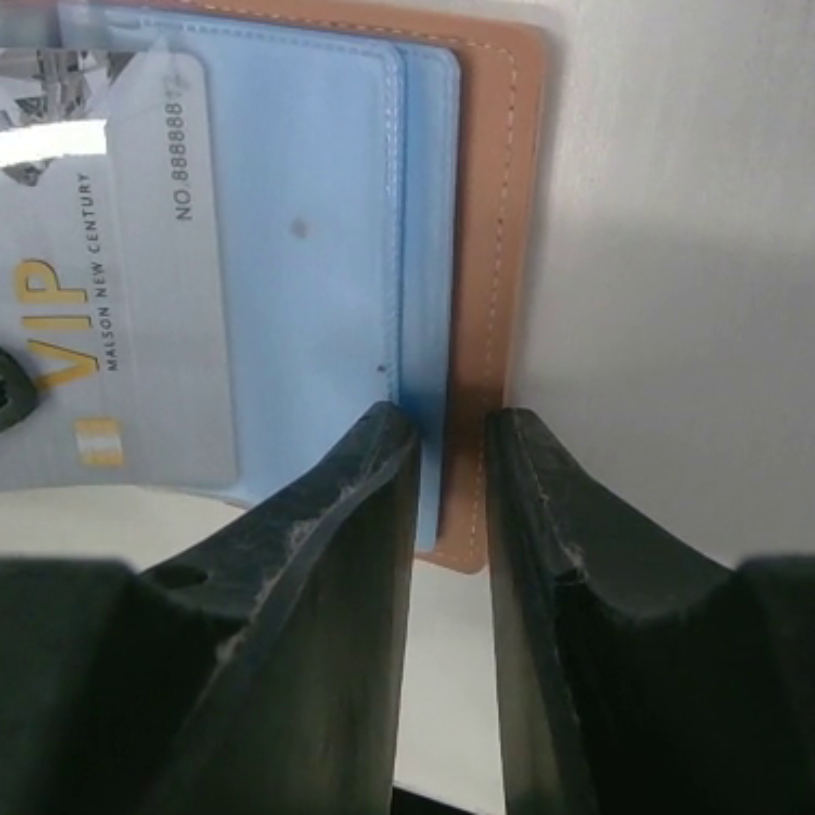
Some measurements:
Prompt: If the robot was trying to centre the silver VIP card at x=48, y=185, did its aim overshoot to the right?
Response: yes

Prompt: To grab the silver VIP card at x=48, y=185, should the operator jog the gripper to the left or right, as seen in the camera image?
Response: left

